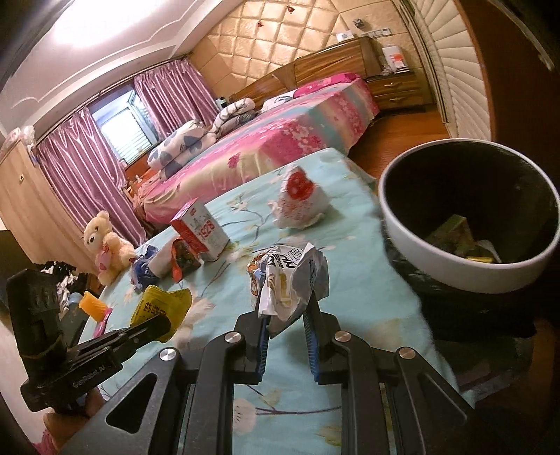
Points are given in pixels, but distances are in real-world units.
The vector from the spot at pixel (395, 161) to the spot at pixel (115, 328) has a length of 51 cm.
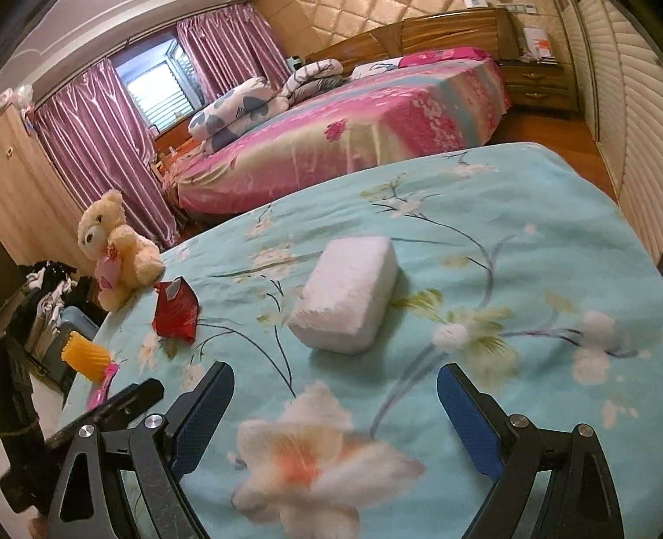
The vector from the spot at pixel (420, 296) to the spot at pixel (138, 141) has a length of 239 cm.
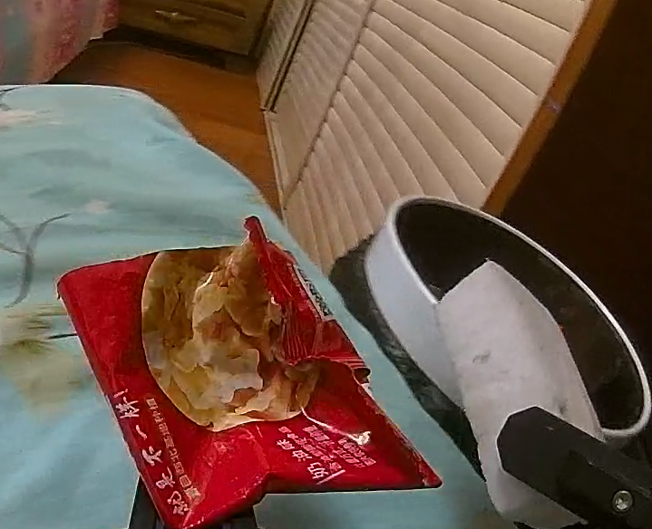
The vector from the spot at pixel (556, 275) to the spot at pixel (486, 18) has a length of 52 cm.
